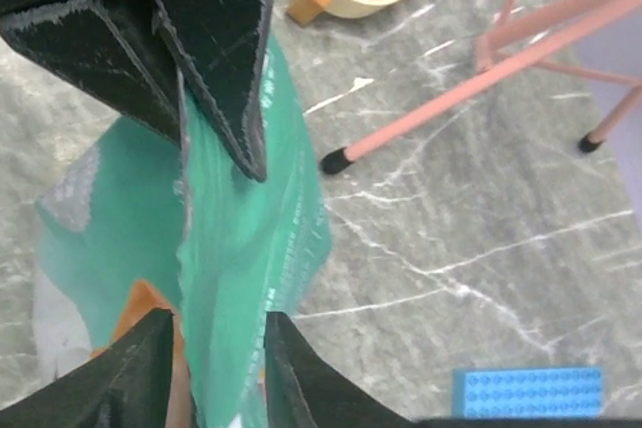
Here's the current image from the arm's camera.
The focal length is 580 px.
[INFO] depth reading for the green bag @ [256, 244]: 18.0 centimeters
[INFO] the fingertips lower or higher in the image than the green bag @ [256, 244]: Lower
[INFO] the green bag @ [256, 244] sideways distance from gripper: Right 1.1 centimeters
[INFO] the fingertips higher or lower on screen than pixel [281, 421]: Higher
